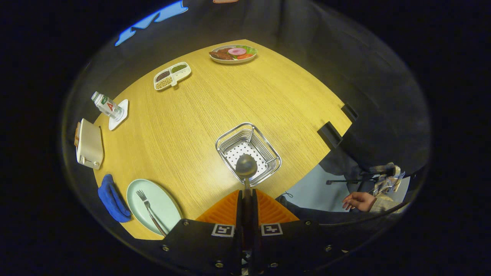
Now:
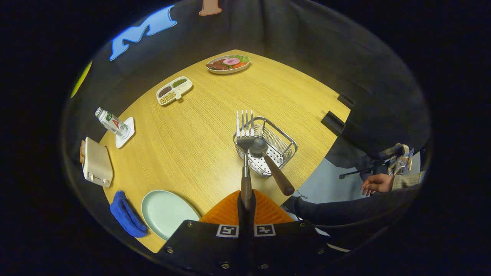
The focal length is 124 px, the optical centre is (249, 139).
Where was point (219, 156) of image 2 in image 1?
[203, 153]
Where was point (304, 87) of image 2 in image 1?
[309, 89]
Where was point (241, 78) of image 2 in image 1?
[243, 70]
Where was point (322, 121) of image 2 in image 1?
[318, 131]
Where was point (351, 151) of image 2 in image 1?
[343, 159]
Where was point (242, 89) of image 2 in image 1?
[242, 82]
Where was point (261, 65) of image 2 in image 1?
[267, 59]
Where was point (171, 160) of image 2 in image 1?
[158, 151]
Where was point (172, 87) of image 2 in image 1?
[170, 72]
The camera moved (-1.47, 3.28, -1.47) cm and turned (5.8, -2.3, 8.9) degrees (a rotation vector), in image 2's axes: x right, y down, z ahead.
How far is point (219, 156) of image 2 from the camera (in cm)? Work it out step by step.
Same point in image 1: (203, 153)
Lens distortion: small
With the camera's turn undone = (203, 153) rotated by (-5.8, 2.3, -8.9) degrees = (211, 172)
Parallax in y = 172 − 156 = 16 px
Pixels from centre = 172 − 139 = 33 px
Depth = (focal length × move down − pixels from centre × move ahead) ÷ parallax = (124 × 3.28 − 33 × (-1.47)) ÷ 16 = (406.72 − (-48.51)) ÷ 16 = 455.23 ÷ 16 = 28.5 cm
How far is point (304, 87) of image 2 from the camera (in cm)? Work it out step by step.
Same point in image 1: (309, 89)
Lens distortion: too large to triangulate
Estimated depth ≈ 40.1 cm
